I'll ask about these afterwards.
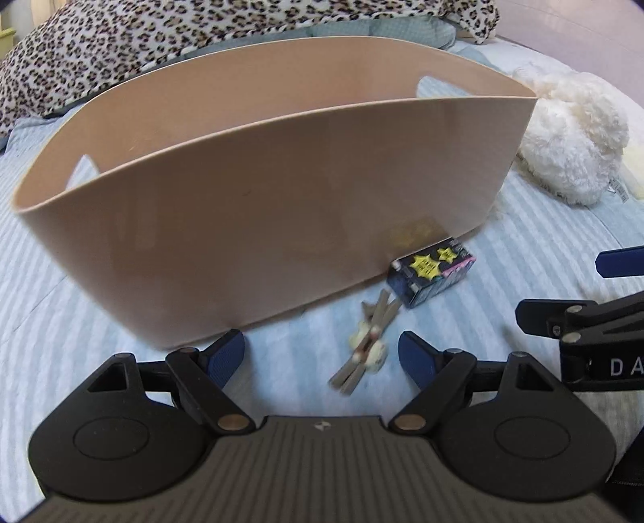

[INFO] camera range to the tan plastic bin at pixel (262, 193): 9.6cm
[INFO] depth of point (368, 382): 14.8cm
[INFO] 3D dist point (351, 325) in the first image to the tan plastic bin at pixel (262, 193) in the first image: 10.2cm
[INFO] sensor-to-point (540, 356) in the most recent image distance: 15.1cm
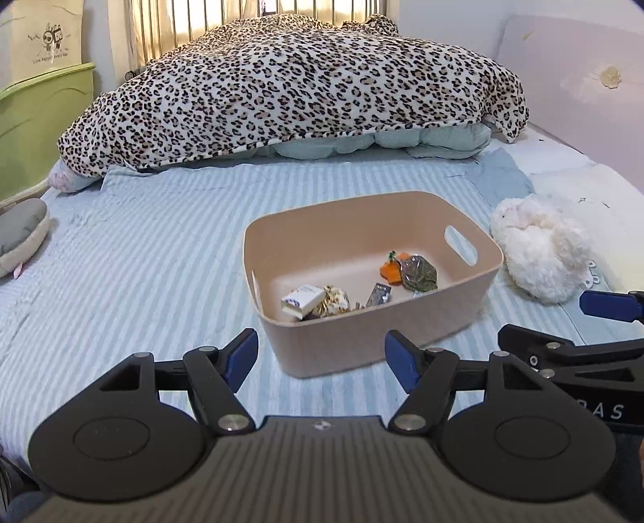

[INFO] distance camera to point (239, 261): 50.6cm
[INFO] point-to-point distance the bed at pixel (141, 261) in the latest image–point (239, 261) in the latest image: 20.2cm
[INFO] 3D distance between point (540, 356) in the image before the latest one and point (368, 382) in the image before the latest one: 11.8cm
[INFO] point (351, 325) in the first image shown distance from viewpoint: 17.0cm
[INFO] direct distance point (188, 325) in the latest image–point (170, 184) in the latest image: 53.0cm
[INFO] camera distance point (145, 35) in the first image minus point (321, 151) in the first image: 34.5cm
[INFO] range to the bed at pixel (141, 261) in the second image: 49.9cm
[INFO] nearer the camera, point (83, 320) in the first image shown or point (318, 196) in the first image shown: Point (318, 196) in the first image shown
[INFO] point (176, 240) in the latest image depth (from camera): 54.9cm
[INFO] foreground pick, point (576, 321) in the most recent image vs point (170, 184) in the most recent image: Point (576, 321) in the most recent image
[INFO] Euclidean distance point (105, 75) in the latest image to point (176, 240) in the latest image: 137.5cm
